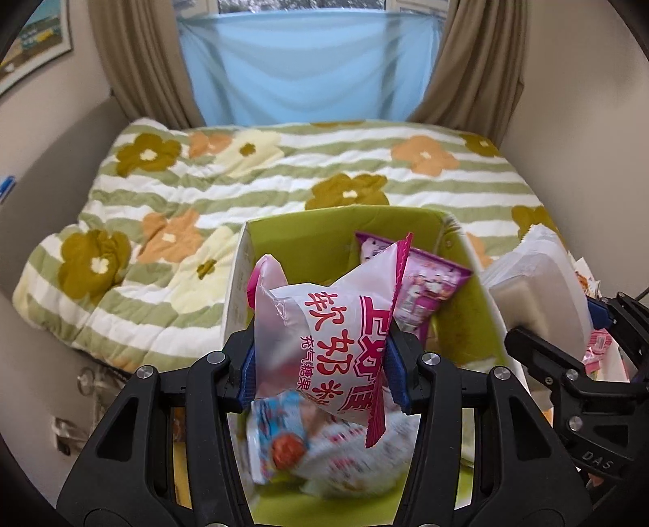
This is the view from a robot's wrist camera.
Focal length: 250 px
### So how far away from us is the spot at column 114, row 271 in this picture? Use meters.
0.539 m

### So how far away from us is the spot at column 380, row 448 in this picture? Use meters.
0.140 m

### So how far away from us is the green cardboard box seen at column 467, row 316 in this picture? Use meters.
0.241 m

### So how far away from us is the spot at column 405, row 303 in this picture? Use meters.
0.257 m

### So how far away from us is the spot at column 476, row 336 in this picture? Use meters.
0.220 m

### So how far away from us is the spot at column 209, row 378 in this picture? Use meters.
0.064 m

